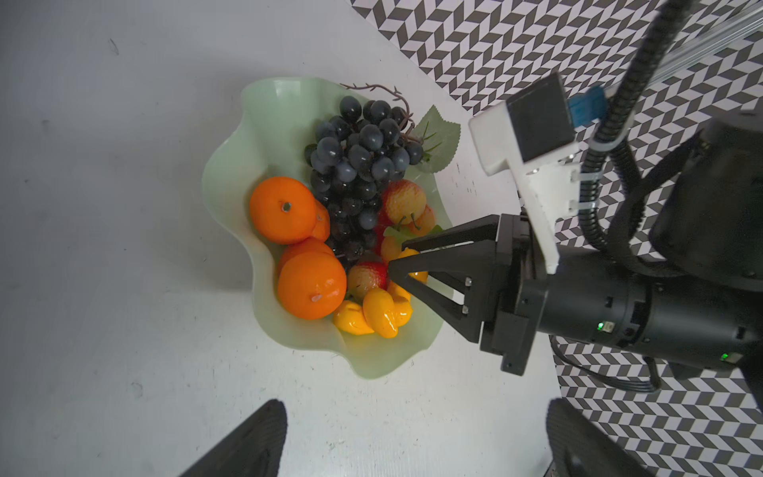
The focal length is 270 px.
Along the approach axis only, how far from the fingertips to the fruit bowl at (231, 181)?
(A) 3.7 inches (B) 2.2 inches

(A)

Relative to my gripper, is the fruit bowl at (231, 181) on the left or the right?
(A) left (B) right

(A)

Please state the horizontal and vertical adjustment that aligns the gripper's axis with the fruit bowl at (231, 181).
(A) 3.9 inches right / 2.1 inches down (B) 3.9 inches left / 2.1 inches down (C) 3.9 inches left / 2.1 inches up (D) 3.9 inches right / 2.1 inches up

(C)

